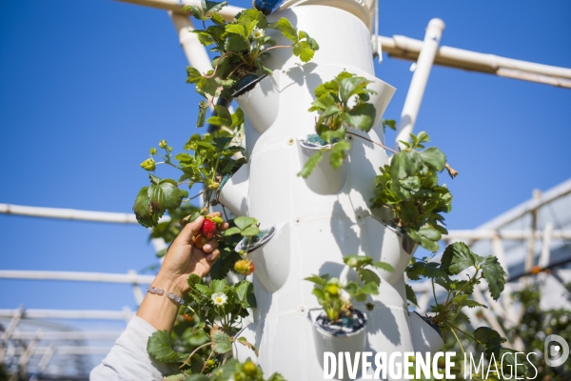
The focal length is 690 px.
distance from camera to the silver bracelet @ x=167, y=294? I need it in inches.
That's 45in.
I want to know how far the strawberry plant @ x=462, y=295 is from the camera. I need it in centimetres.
The depth is 107cm.
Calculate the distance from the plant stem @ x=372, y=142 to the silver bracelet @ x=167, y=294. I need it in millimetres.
That's roughly 416mm.
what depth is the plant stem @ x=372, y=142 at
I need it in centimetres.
Estimated at 106cm.
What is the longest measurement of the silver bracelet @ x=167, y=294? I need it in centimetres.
Probably 6cm.
